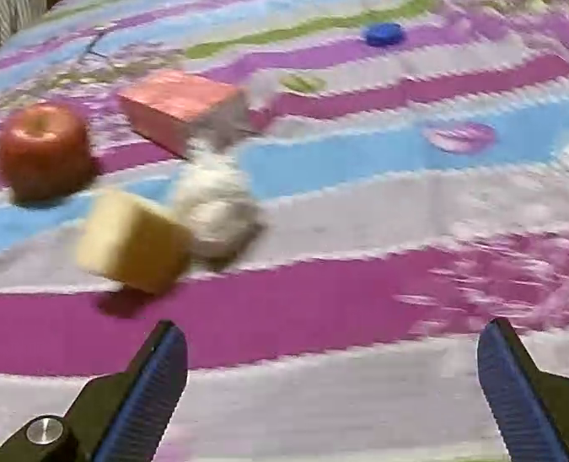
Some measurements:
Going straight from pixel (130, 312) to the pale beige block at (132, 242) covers 33 millimetres.
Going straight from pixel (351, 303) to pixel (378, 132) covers 145 millimetres.
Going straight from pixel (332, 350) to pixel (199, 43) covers 463 millimetres.
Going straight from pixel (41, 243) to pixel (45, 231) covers 14 millimetres.
